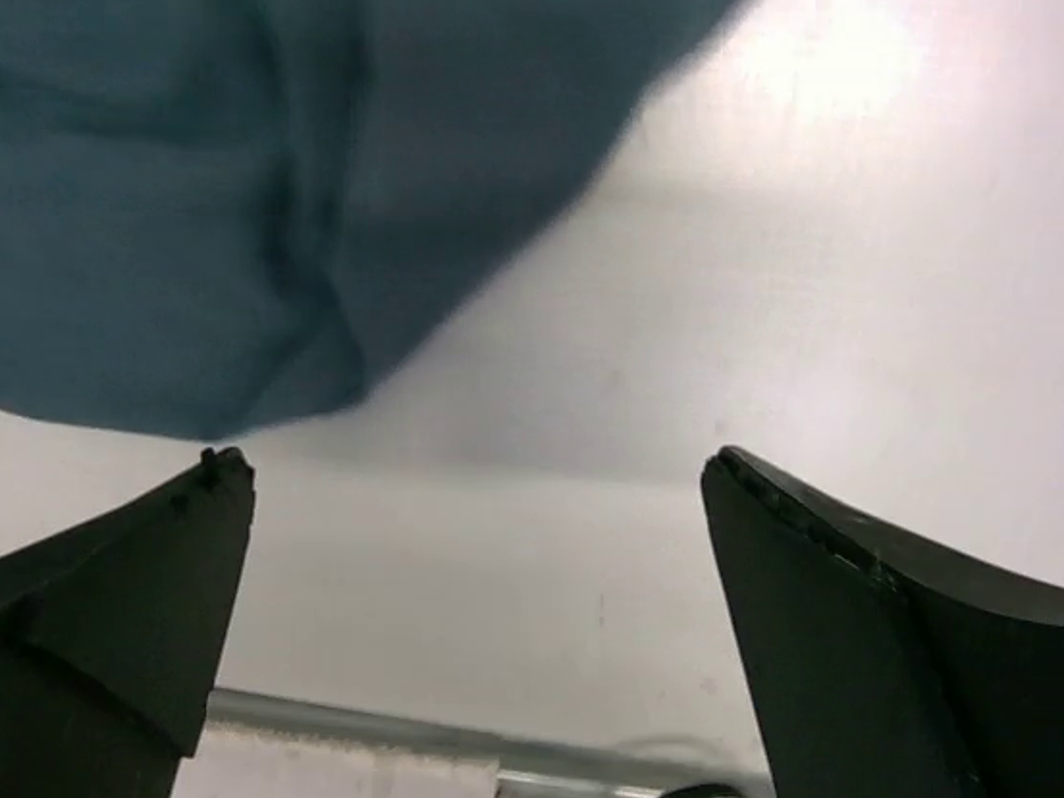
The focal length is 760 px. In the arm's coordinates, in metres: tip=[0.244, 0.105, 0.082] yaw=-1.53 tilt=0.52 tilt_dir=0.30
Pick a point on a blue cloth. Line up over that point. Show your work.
Blue cloth: pixel (203, 135)
Going straight down, the gripper lands at: (523, 314)
Error right in the image ≈ -0.100 m
Error up in the image ≈ 0.056 m
Image right, in the arm's axes = (cos(yaw), sin(yaw)) = (cos(-1.53), sin(-1.53)) = (0.041, -0.999)
Image up, in the arm's axes = (-sin(yaw), cos(yaw)) = (0.999, 0.041)
Move = error right × image right + error up × image up = -0.100 × (0.041, -0.999) + 0.056 × (0.999, 0.041) = (0.052, 0.102) m
Goal = tip + move = (0.244, 0.105) + (0.052, 0.102) = (0.296, 0.207) m
Length of the move = √(0.052² + 0.102²) = 0.114 m
Lined up to begin with (within 0.02 m)? 0.114 ≥ 0.02, so no
